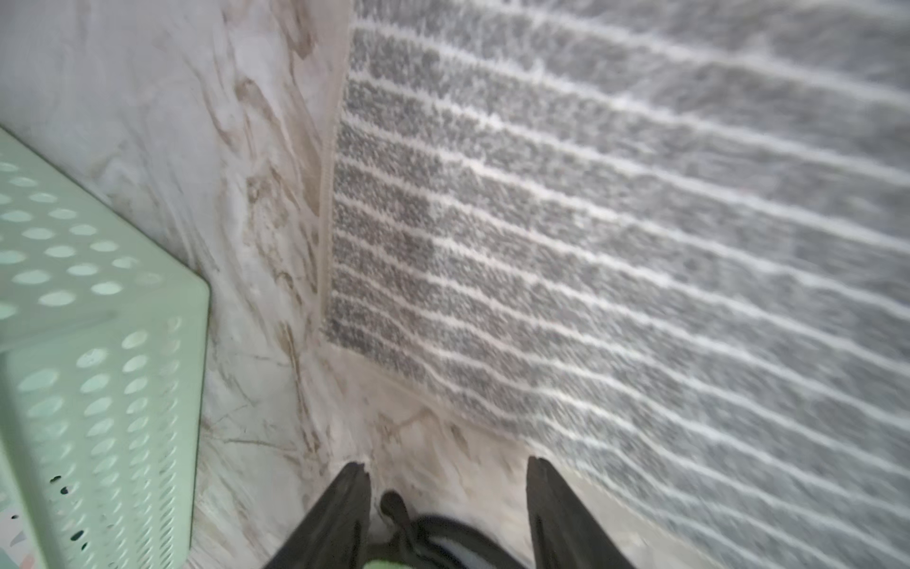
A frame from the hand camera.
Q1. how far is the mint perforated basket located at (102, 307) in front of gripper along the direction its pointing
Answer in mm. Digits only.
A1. 50

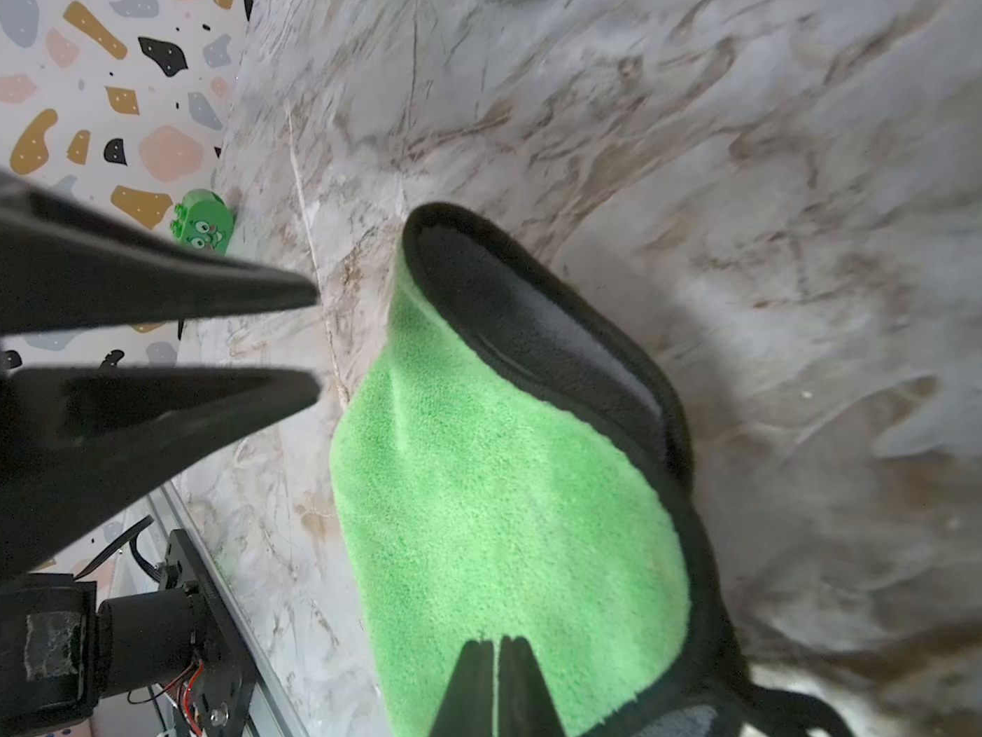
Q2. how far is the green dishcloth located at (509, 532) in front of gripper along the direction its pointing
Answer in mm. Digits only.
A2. 62

